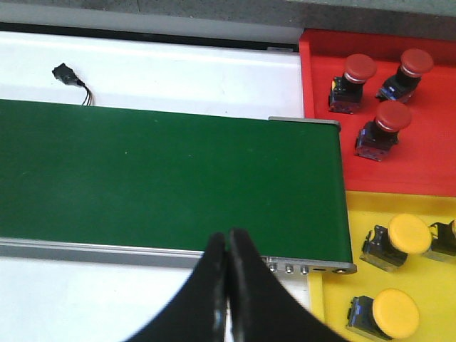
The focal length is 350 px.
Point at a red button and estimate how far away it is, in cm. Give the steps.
Location: (393, 117)
Opposite edges: (376, 116), (411, 116)
Size in the image = 411 - 376 = 35 px
Physical size ≈ 3.6 cm
Depth = focal length · physical size / size in the image = 350 · 3.6 / 35 = 36.0 cm
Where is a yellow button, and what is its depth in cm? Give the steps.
Location: (395, 310)
Opposite edges: (372, 313), (418, 313)
Size in the image = 418 - 372 = 46 px
Physical size ≈ 3.6 cm
Depth = focal length · physical size / size in the image = 350 · 3.6 / 46 = 27.4 cm
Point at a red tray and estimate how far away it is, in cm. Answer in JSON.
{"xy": [418, 167], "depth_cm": 43.4}
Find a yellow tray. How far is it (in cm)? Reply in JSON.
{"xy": [428, 279], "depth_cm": 36.7}
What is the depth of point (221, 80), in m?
0.491
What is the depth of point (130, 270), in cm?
36.2
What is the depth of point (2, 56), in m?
0.495
